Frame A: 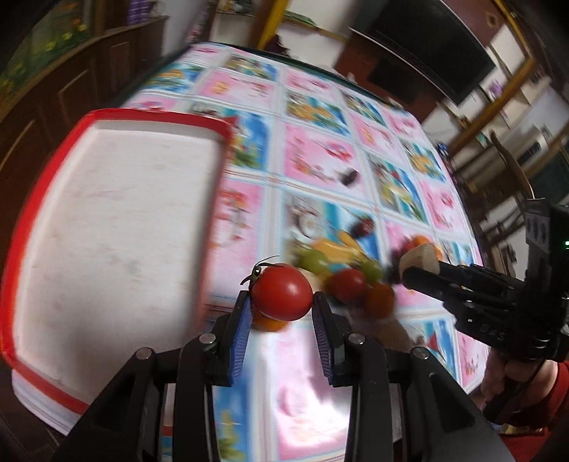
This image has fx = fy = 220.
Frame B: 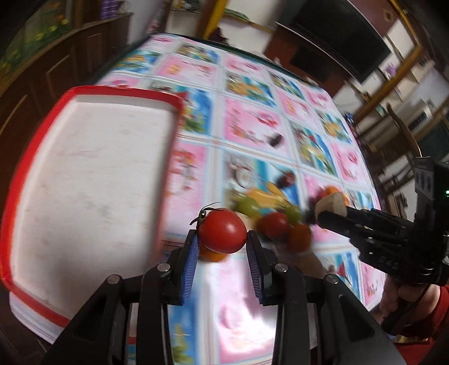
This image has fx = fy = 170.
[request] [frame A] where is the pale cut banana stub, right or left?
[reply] right
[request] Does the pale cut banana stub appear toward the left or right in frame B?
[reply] right
